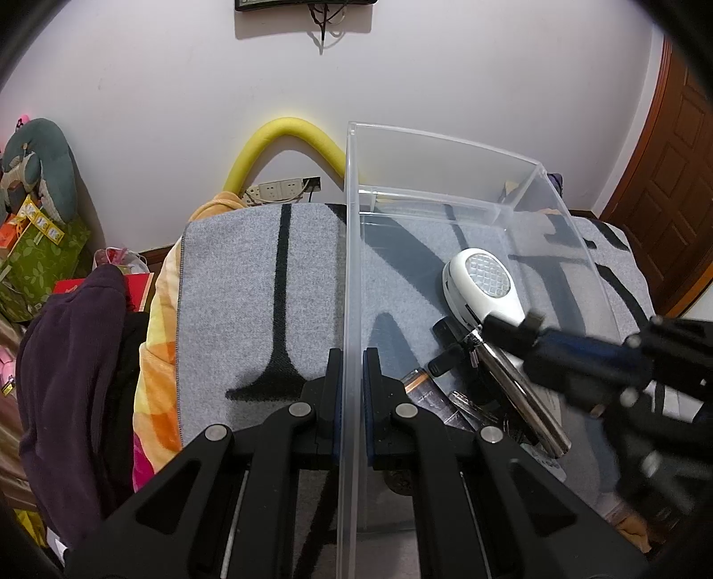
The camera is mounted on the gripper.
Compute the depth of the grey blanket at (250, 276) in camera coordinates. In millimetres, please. Along the camera's viewing axis, the grey blanket at (250, 276) is 174 mm out.
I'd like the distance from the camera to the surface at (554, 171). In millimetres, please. The estimated depth of the surface at (554, 171) from the camera is 1152 mm.
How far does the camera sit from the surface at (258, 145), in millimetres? The distance from the camera to the surface at (258, 145) is 788 mm.
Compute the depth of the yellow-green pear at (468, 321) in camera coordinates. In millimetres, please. I can't see the yellow-green pear here.
